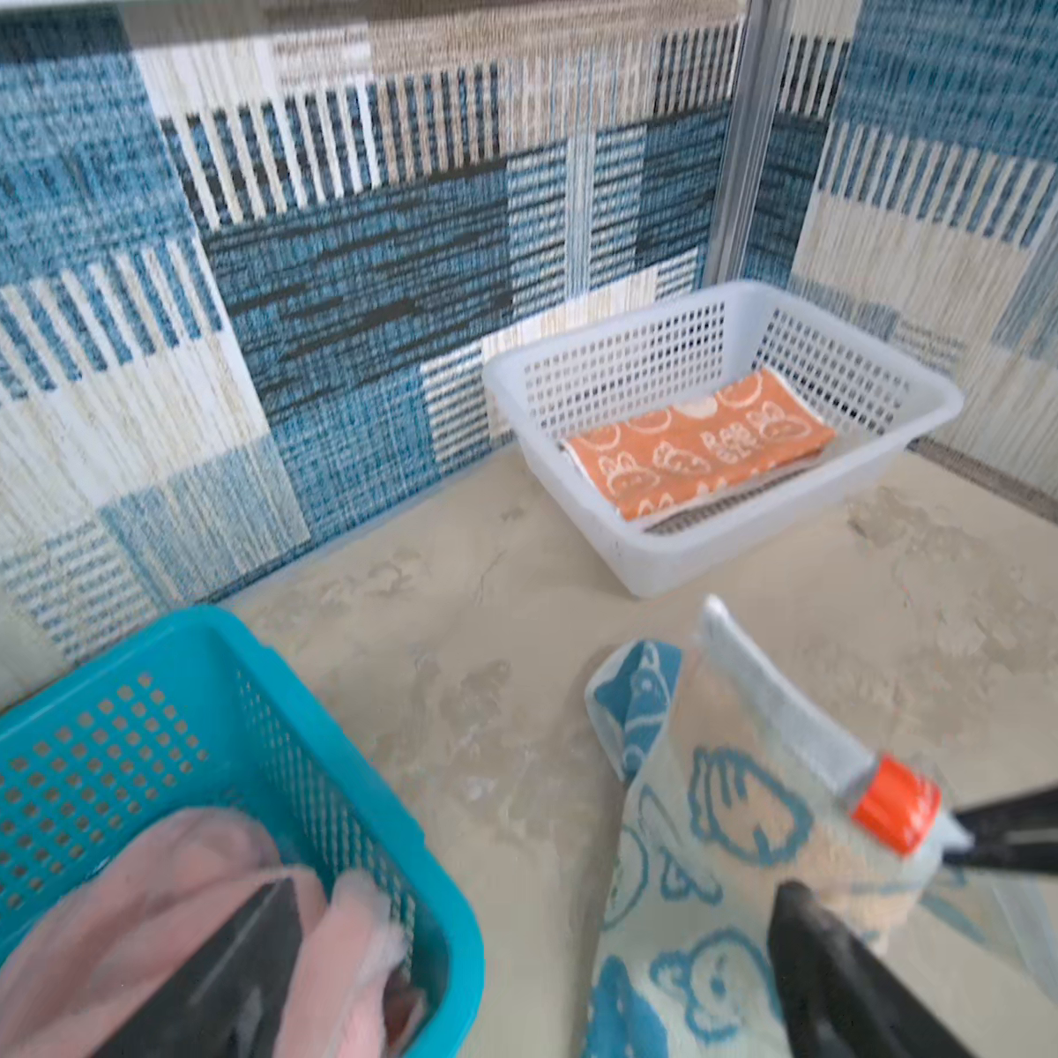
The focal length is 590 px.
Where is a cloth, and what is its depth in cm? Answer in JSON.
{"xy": [706, 450], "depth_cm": 58.4}
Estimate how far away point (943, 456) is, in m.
0.636
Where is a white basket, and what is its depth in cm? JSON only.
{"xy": [666, 354], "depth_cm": 63.1}
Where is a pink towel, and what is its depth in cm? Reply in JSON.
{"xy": [84, 1008], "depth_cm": 23.8}
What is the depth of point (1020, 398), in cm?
56.9
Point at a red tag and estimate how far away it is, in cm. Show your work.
Pixel: (895, 809)
Edge pixels: (877, 838), (917, 774)
Apparent size = √((917 − 877)² + (838 − 774)²) = 75 px
True size ≈ 1.8 cm
Depth = focal length × true size / apparent size = 590 × 1.8 / 75 = 14.2 cm
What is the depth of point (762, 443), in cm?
58.3
